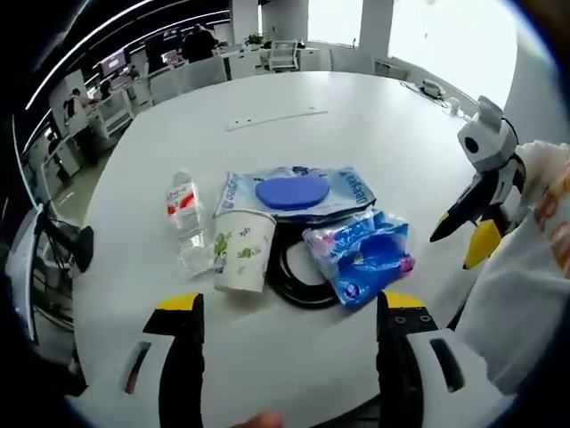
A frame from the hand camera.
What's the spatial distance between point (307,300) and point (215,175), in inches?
roughly 10.5 inches
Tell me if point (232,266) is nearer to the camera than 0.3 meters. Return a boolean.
True
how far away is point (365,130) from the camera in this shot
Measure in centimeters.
Estimated at 43.9 centimeters.
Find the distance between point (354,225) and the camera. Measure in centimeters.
The depth is 23.6 centimeters.
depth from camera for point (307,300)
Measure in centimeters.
Looks like 19.5 centimeters.
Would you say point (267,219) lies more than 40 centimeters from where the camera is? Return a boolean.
False
